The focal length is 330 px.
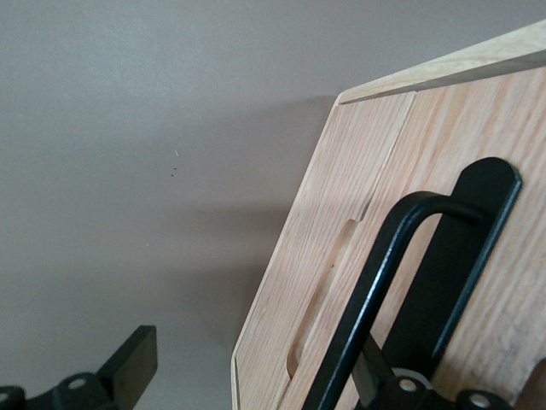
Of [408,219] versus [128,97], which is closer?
[408,219]

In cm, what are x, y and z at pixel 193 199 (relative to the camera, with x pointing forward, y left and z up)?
(35.8, 8.9, 1.1)

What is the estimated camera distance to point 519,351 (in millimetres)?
102

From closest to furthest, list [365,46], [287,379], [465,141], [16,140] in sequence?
1. [465,141]
2. [287,379]
3. [16,140]
4. [365,46]

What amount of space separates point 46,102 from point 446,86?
0.339 meters

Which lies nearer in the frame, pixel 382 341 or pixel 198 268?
pixel 382 341

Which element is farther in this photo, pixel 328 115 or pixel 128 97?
pixel 328 115

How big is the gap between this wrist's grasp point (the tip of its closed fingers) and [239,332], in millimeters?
266

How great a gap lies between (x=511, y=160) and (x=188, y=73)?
0.964ft

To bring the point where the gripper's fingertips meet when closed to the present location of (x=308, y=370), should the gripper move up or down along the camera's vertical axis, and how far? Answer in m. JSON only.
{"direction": "down", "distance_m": 0.052}

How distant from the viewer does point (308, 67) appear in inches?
13.76

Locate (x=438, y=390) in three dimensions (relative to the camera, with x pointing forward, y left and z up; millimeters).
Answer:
(125, -62, -69)

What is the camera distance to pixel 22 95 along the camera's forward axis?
306 millimetres

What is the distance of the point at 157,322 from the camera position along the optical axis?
383 millimetres

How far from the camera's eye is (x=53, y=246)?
342 millimetres

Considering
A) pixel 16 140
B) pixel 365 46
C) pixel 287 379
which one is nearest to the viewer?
pixel 287 379

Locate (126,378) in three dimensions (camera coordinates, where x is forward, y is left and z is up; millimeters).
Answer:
(118, 53, -61)

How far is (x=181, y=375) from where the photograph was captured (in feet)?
1.333

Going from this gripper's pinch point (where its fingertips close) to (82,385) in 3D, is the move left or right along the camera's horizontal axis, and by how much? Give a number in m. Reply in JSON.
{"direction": "left", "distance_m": 0.046}

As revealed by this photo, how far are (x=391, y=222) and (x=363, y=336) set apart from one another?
4.3 cm

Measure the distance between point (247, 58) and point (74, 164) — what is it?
0.669ft

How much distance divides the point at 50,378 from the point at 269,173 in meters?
0.340

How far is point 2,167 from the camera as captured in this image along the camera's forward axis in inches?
12.47

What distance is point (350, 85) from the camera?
1.187 ft

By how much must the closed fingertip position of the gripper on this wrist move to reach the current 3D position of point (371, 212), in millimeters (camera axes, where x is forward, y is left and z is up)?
(44, -72, 51)

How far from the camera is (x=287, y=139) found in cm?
36.3

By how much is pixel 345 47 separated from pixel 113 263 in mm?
342
